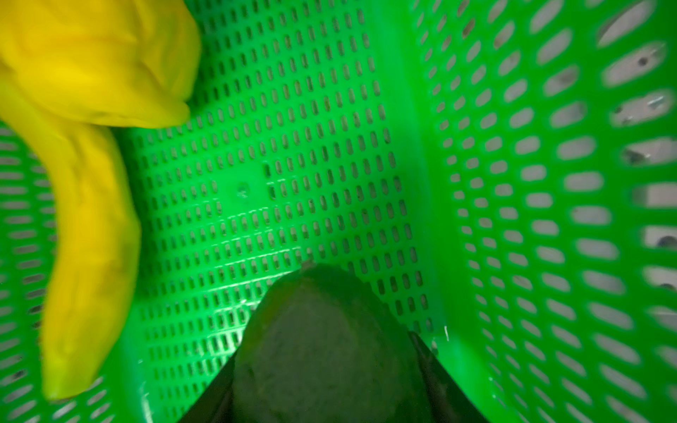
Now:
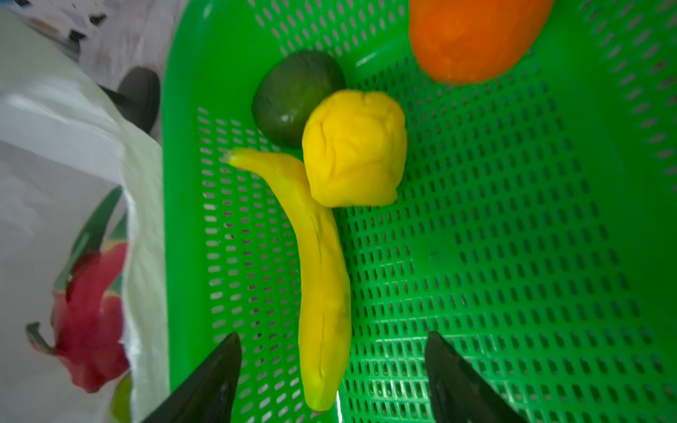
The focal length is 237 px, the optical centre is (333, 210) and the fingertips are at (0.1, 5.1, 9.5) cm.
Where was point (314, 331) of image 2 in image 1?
[60, 297]
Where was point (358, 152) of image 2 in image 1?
[60, 15]
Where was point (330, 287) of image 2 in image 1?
[93, 237]
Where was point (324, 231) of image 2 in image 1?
[89, 161]
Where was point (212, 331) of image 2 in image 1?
out of view
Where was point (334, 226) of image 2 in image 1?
[111, 156]
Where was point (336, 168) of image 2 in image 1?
[27, 39]
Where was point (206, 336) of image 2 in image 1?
out of view
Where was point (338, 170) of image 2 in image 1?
[31, 42]
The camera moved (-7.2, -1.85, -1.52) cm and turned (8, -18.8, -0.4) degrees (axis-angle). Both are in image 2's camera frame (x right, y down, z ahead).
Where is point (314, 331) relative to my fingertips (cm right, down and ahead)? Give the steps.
In image 1: (60, 297)
Lens distortion: small
With the camera's turn undone = (60, 297) rotated by (-8, 18.8, 0.4) degrees = (186, 308)
Parallax in x = 186 - 314 = -128 px
Pixels from centre = 186 - 333 = -147 px
Depth = (focal length × move right - pixels from centre × move ahead) / parallax = (237 × (-7.2) - (-147) × (-1.52)) / (-128) = (-1706.4 - 223.44) / (-128) = -1929.84 / (-128) = 15.1 cm
Right of the camera ≈ -1.2 cm
Down from the camera ≈ 7.2 cm
From the fingertips = (right, down, depth) - fingertips = (-1.2, 7.2, 15.1) - (0.1, 5.1, 9.5) = (-1.3, 2.1, 5.6) cm
Between the fingers? no
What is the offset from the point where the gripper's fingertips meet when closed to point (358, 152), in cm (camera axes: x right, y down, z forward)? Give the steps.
In image 1: (60, 15)
Lens distortion: small
With the camera's turn undone = (60, 15) rotated by (-8, 18.8, 0.4) degrees = (208, 100)
Parallax in x = 208 - 358 = -150 px
Pixels from centre = 208 - 333 = -125 px
Depth = (focal length × move right - pixels from centre × move ahead) / parallax = (237 × (-7.2) - (-125) × (-1.52)) / (-150) = (-1706.4 - 190) / (-150) = -1896.4 / (-150) = 12.6 cm
Right of the camera ≈ 1.3 cm
Down from the camera ≈ -2.9 cm
From the fingertips = (right, down, depth) - fingertips = (1.3, -2.9, 12.6) - (0.1, 5.1, 9.5) = (1.2, -8.0, 3.1) cm
Between the fingers? no
